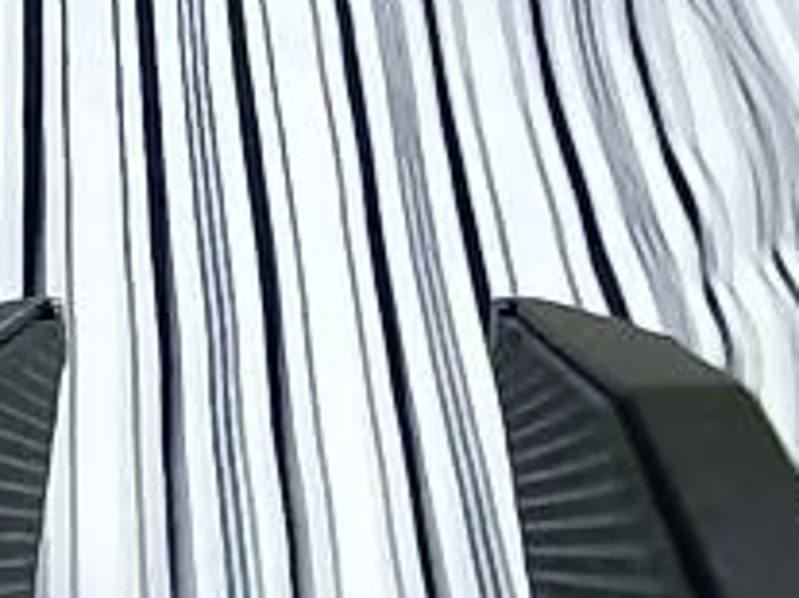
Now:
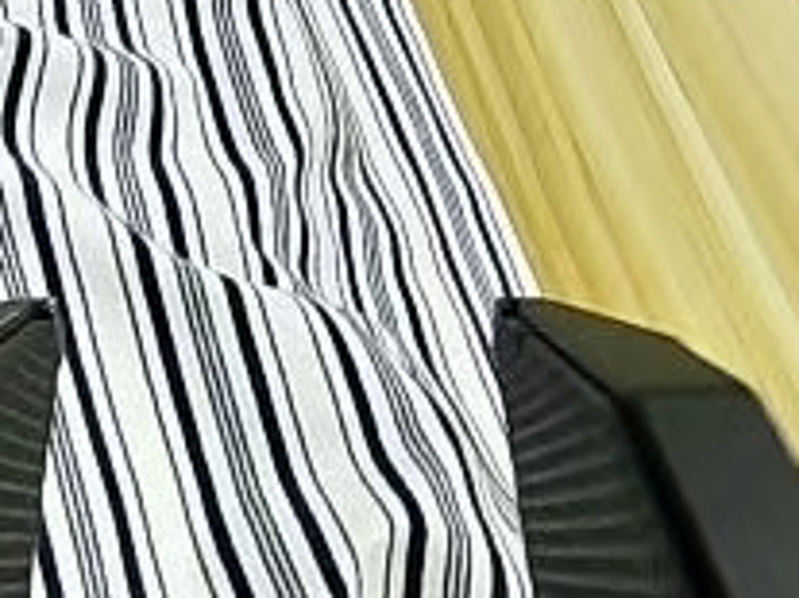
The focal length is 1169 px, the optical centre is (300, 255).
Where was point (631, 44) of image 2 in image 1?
out of view
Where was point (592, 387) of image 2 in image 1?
on the gripper
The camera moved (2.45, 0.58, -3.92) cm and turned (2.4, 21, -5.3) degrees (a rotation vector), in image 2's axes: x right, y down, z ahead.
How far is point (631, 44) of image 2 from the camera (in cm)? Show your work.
Same point in image 1: out of view, so can't triangulate
Estimated depth ≈ 42.7 cm
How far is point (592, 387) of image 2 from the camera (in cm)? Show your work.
Same point in image 1: it moves with the camera, so can't triangulate
Estimated depth ≈ 7.9 cm
